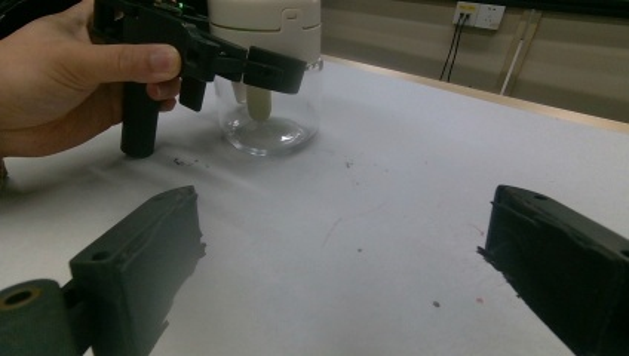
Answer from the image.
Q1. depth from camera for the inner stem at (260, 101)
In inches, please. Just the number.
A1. 9.0

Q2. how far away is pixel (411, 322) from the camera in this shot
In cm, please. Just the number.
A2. 14.6

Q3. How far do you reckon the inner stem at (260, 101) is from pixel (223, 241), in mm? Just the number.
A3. 102

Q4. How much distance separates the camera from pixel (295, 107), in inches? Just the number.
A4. 9.5

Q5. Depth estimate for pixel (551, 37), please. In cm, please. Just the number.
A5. 116.6

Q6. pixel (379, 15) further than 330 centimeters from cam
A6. No.

